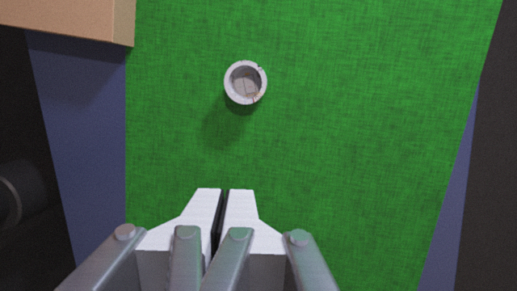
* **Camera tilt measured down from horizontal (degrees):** 75
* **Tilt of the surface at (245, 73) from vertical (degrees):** 89
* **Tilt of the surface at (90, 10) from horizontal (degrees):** 0
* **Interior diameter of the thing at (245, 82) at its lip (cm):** 4
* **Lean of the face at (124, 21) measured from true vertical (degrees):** 0
